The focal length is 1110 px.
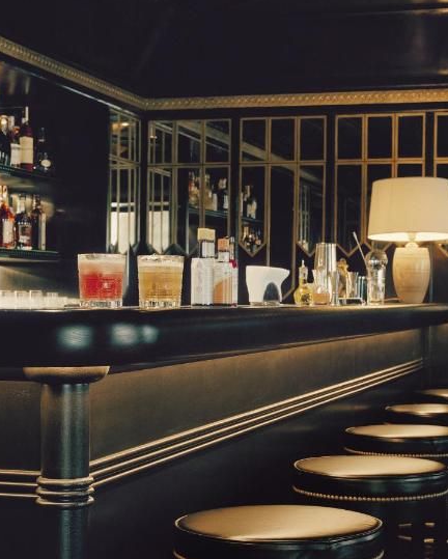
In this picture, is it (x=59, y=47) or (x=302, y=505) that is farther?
(x=59, y=47)

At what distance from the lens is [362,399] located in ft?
15.0

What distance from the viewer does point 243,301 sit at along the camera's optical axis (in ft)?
24.1

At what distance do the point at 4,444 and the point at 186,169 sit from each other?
16.7 feet

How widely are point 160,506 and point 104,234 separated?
4115 mm

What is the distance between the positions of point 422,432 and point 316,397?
399 millimetres

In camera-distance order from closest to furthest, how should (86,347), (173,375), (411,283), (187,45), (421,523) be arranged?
1. (86,347)
2. (173,375)
3. (421,523)
4. (411,283)
5. (187,45)

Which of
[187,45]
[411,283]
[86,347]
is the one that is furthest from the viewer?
[187,45]

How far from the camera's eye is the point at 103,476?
2.06 m

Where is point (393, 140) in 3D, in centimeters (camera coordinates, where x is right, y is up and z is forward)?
(98, 81, 645)

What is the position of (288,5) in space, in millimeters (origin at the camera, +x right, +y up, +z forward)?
(370, 1558, 6367)

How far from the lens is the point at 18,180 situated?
5991mm

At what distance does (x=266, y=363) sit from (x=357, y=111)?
3616 millimetres

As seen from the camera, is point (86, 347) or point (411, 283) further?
point (411, 283)

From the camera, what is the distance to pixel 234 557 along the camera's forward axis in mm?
2010

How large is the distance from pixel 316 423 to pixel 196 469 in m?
1.22

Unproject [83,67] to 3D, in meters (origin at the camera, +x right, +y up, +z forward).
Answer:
(-0.76, 1.14, 6.08)

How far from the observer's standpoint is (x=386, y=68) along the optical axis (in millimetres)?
6423

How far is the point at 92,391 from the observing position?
2052 millimetres

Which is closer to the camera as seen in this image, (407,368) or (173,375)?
(173,375)

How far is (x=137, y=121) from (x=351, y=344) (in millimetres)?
3038

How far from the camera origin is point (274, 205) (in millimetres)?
6830

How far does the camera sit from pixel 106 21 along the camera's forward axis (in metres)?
6.13
